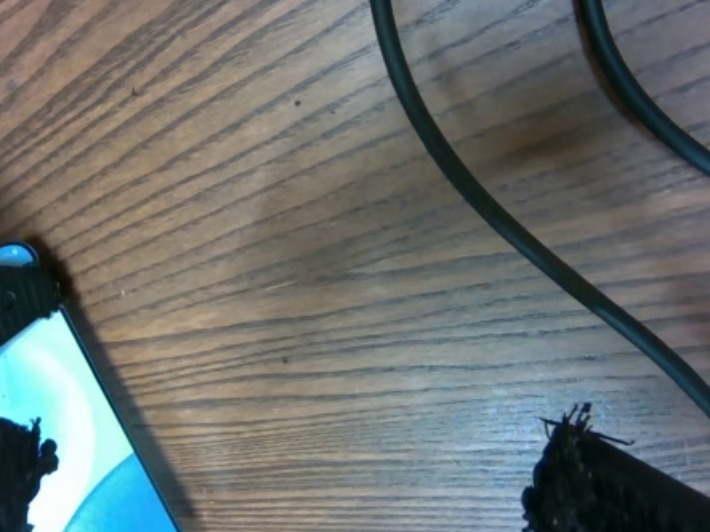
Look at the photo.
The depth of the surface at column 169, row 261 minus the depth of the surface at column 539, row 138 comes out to four centimetres.
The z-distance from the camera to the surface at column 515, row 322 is seventeen centimetres.
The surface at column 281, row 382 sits twenty centimetres from the camera.
